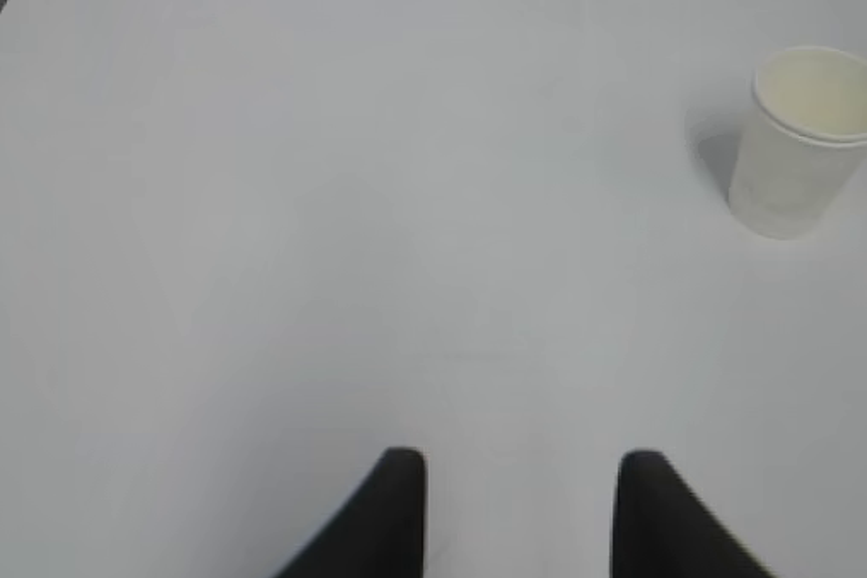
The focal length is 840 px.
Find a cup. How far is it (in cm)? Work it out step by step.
Location: (825, 104)
Edge pixels: (754, 103), (851, 176)
Size in the image = √((851 − 754)² + (176 − 103)²) = 121 px
Actual size ≈ 6.2 cm
Distance from the camera = focal length × actual size / size in the image = 840 × 6.2 / 121 = 43.0 cm
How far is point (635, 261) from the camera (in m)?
0.453
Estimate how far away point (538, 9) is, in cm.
59.7
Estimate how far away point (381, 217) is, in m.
0.460
